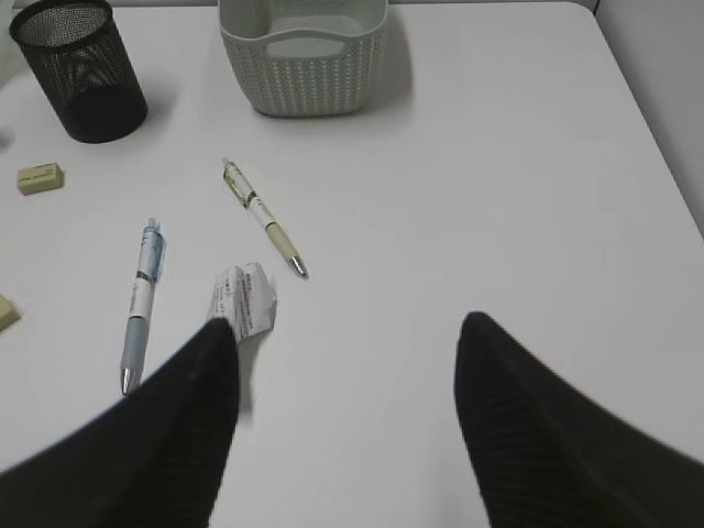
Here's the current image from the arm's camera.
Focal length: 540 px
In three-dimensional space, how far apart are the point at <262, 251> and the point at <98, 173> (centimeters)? ~17.6 centimeters
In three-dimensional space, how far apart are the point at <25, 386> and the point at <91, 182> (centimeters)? ~18.6 centimeters
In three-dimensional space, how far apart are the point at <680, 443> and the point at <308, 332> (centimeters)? ~24.0 centimeters
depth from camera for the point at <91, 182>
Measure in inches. ~18.5 inches
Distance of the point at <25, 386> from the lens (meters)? ~0.356 meters
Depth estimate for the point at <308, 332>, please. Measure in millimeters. ~375 millimeters
